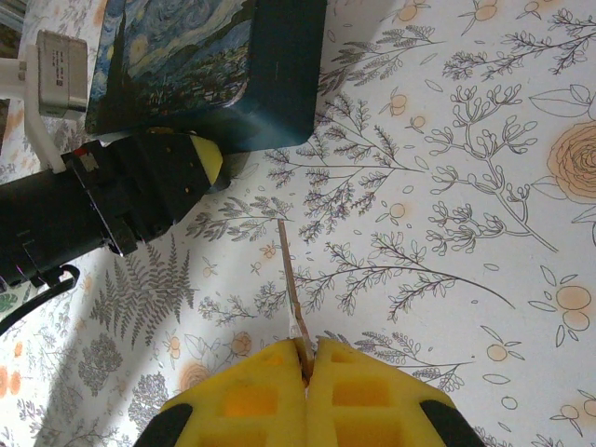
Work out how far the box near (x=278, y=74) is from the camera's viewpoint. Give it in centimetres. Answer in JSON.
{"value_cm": 21.4}
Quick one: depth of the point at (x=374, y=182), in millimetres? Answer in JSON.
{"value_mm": 226}
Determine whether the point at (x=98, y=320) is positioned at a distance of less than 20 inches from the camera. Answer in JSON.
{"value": true}
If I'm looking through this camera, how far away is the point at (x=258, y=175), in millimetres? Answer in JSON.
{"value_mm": 279}
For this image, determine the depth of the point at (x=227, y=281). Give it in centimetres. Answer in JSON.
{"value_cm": 27.9}
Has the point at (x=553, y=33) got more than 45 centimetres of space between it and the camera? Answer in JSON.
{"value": false}
